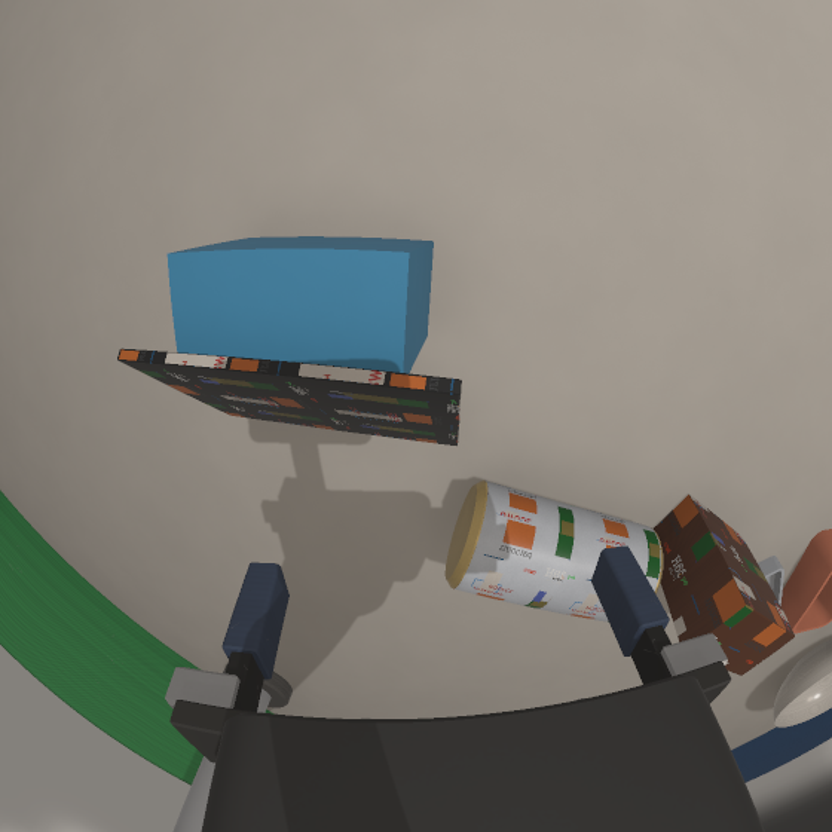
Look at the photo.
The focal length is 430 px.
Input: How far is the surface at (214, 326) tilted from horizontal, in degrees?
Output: 0°
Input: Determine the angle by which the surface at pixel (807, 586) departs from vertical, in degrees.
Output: 0°
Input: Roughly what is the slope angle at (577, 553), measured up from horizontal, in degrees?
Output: 49°
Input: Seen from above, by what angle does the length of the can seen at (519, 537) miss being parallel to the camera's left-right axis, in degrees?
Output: 14°
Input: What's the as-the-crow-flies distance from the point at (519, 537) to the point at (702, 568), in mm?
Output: 115 millimetres
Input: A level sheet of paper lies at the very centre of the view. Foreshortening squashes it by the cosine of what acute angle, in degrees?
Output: 28°
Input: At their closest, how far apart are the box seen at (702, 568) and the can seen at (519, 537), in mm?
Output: 10 millimetres
